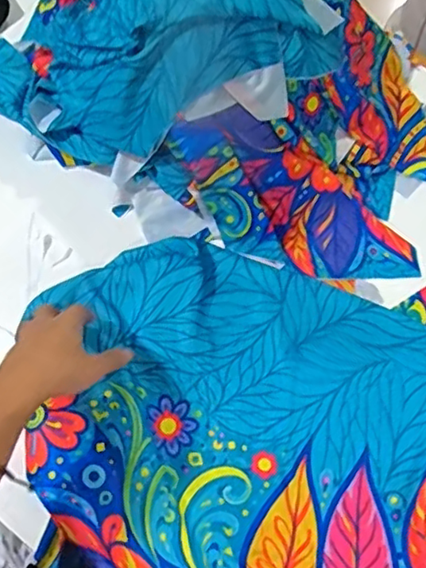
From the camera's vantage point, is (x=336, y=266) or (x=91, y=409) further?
(x=336, y=266)

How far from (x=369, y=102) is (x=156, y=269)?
345mm

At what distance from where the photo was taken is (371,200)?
72.9 cm

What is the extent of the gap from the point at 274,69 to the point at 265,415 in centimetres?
36.4

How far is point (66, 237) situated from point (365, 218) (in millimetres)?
356

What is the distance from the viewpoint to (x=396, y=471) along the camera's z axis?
1.957 ft

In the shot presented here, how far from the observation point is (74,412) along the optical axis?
593 mm

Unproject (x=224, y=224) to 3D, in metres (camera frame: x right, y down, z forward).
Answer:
(0.013, -0.070, 0.693)

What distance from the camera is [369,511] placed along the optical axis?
58.1 centimetres

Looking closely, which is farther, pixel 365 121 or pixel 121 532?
pixel 365 121

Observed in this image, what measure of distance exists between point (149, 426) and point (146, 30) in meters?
0.403

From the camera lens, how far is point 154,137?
650mm

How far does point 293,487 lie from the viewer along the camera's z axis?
1.926ft

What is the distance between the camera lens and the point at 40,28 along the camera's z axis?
811 millimetres

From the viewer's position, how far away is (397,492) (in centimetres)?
58.9

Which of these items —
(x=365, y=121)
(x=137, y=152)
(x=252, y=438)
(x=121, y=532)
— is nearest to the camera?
(x=121, y=532)

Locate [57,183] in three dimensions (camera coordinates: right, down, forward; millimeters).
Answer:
(-191, -124, 729)

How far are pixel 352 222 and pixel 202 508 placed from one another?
1.213 ft

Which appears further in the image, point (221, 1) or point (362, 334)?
point (362, 334)

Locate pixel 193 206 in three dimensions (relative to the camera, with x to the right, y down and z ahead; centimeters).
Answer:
(-2.3, -9.1, 69.8)

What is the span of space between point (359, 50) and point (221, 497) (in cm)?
54.2

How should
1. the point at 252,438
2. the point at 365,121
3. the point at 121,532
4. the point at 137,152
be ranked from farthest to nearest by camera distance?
the point at 365,121, the point at 137,152, the point at 252,438, the point at 121,532

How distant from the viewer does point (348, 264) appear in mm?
695
